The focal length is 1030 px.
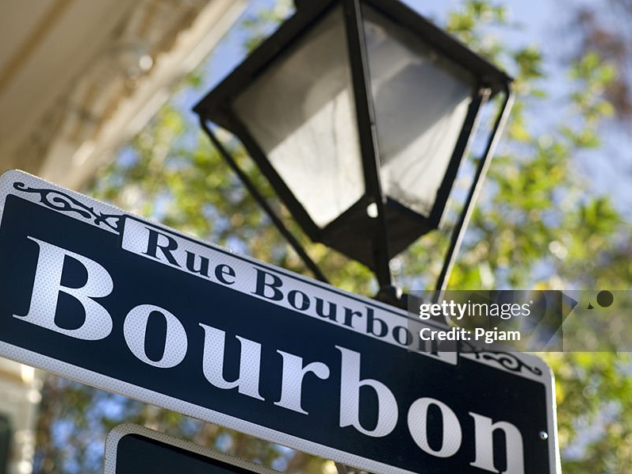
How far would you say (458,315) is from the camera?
2172 mm

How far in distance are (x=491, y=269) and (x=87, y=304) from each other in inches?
176

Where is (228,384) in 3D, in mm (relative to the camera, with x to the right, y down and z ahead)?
(-142, 240, 1687)

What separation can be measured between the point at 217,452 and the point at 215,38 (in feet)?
14.1

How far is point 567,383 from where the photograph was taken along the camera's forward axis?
601 cm

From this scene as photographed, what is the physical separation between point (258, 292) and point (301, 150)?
94cm

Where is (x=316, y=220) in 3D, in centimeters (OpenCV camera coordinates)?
(0, -4, 265)

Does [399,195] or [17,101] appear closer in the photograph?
[399,195]

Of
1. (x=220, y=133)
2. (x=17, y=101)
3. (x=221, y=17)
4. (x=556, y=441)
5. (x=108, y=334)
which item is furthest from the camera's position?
(x=220, y=133)

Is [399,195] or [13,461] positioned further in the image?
[13,461]

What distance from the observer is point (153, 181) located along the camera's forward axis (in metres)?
8.75

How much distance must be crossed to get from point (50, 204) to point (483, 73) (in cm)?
142

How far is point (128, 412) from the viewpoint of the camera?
26.8 feet

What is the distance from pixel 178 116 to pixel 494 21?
387 centimetres

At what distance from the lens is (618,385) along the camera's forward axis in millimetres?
6014

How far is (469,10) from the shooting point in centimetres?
649

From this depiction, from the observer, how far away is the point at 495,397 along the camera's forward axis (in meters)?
1.99

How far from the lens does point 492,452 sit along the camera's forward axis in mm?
1906

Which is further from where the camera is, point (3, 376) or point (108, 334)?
point (3, 376)

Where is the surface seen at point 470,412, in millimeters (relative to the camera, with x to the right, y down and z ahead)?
(291, 330, 1938)

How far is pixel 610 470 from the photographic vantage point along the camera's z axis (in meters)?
6.54

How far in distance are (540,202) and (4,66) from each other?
3.34 m

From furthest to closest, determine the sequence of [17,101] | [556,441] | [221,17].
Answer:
1. [17,101]
2. [221,17]
3. [556,441]
